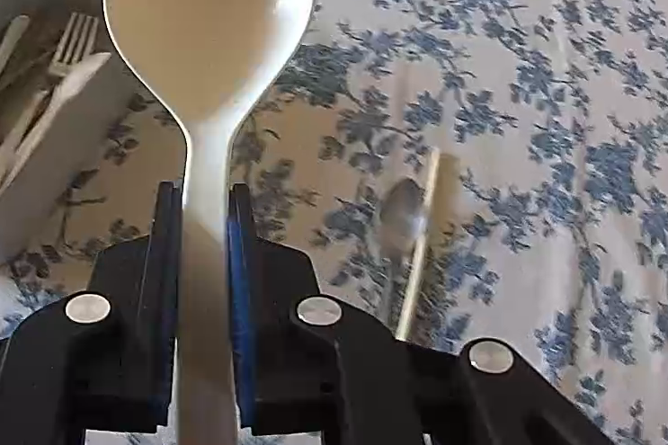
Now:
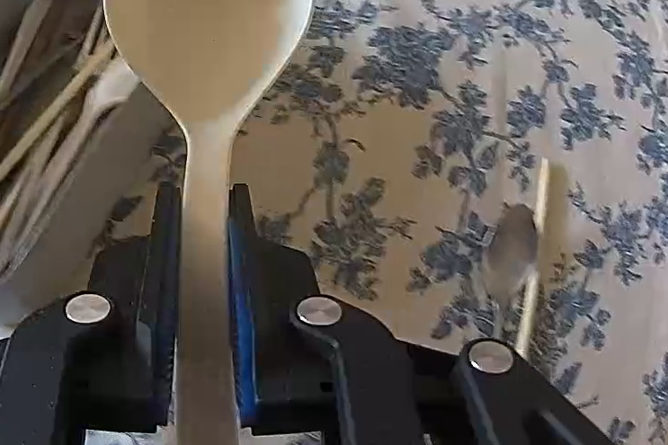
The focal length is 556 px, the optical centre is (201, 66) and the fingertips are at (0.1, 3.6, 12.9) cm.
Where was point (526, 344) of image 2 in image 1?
[416, 294]
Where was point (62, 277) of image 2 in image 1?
[32, 230]
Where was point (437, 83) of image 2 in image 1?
[344, 88]
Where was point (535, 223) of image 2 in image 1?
[424, 198]
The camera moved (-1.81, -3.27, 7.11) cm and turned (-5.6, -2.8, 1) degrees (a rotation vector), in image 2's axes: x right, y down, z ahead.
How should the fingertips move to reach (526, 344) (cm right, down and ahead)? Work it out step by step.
Same point in image 1: (416, 294)
Lens distortion: too large to triangulate
Estimated depth ≈ 19.5 cm
Right of the camera ≈ 14.6 cm
Down from the camera ≈ 12.5 cm
Offset = (right, down, depth) - fingertips = (14.6, 12.5, 19.5) - (0.1, 3.6, 12.9) = (14.5, 8.9, 6.6) cm
Between the fingers? no
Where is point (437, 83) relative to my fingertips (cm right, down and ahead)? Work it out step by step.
Same point in image 1: (344, 88)
Lens distortion: too large to triangulate
Estimated depth ≈ 29.5 cm
Right of the camera ≈ 13.4 cm
Down from the camera ≈ 0.9 cm
Offset = (right, down, depth) - fingertips = (13.4, 0.9, 29.5) - (0.1, 3.6, 12.9) = (13.3, -2.7, 16.6) cm
Between the fingers? no
